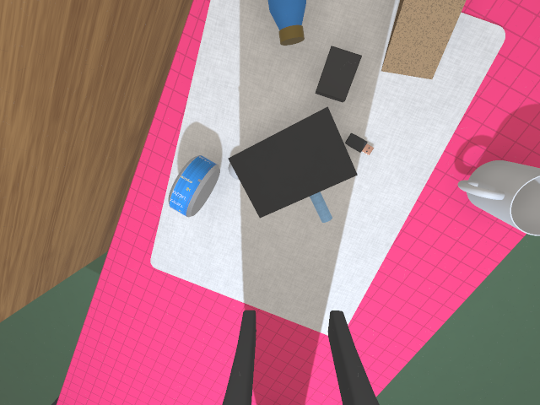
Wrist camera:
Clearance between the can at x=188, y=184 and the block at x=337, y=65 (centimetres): 16
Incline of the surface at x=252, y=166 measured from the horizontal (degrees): 0
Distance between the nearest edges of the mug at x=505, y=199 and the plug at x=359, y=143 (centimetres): 11
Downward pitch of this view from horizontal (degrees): 71
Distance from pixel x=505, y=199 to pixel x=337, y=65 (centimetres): 24
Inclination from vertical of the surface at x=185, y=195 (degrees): 90
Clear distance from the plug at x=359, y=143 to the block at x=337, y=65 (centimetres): 4
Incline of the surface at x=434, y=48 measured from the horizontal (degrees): 18
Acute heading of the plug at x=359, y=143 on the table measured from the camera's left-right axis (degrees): 29
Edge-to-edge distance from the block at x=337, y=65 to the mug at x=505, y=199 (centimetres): 18
